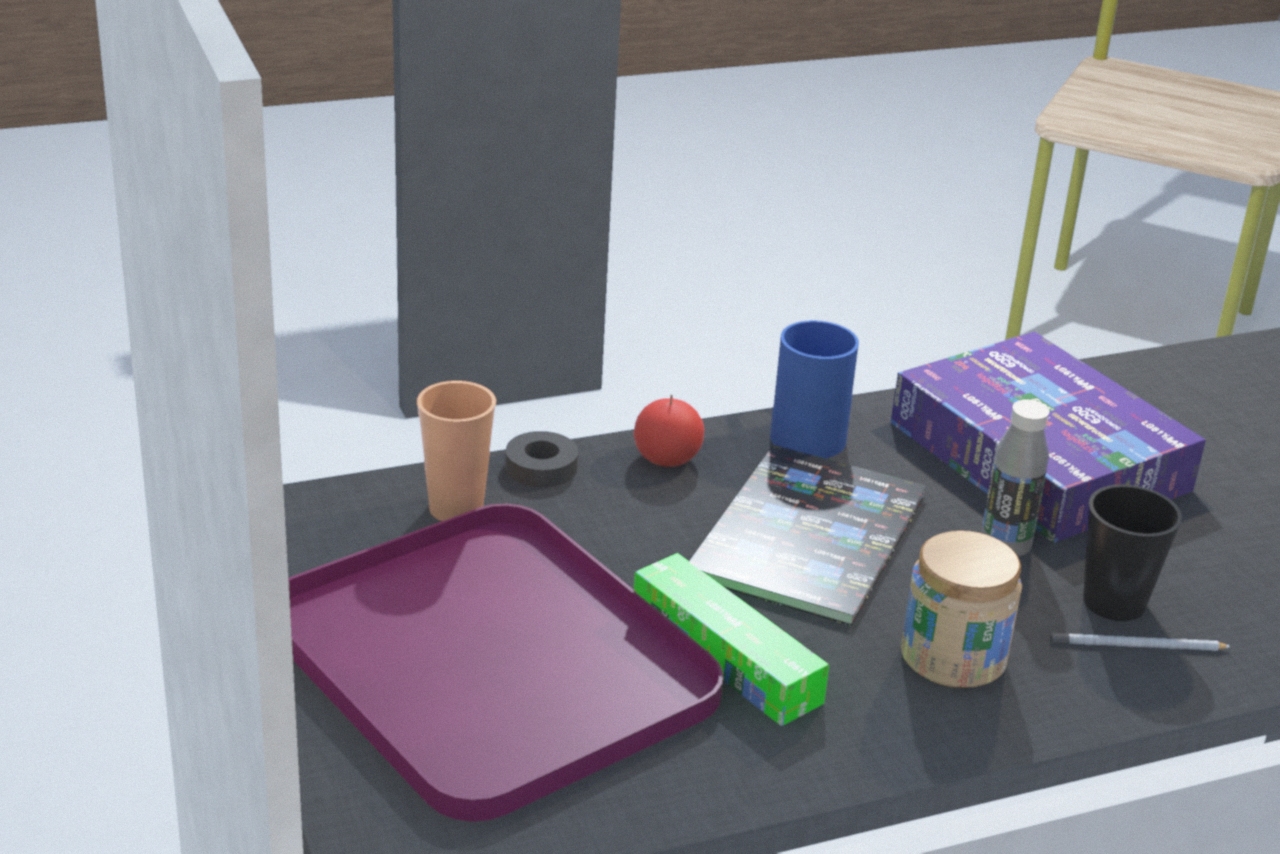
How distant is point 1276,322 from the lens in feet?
12.558

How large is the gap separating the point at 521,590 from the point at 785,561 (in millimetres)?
226

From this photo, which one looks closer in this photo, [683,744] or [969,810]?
[683,744]

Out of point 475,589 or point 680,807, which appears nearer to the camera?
point 680,807

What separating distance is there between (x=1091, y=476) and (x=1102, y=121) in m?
1.932

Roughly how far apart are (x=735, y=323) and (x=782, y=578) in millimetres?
2127

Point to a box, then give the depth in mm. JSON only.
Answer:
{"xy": [1077, 430], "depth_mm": 1746}

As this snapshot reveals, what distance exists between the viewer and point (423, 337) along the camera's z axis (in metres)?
3.268

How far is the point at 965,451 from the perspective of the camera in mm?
1763

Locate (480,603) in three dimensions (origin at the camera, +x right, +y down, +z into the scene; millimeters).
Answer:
(-131, 144, 1567)

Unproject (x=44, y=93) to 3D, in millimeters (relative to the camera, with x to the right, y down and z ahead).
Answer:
(-1335, -747, 4293)

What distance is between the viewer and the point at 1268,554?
1.693m

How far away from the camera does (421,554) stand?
1621mm

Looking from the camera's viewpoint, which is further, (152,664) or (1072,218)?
(1072,218)

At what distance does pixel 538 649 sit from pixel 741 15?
11.514ft

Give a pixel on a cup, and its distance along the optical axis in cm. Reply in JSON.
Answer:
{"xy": [456, 445], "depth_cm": 161.7}

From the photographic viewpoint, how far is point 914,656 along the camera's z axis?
1513 millimetres

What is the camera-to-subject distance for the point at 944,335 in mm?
3708

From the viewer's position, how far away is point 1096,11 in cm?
516.3
